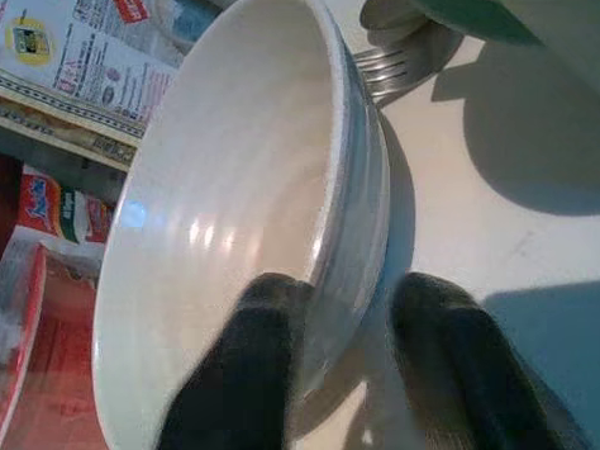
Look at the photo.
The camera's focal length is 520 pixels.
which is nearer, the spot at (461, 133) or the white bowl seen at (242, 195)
spot at (461, 133)
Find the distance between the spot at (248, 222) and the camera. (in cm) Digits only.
23.9
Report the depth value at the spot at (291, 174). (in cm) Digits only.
22.4
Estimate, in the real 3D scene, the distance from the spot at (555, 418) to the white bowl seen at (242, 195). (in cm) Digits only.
19.0
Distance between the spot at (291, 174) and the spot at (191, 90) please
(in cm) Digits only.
5.5
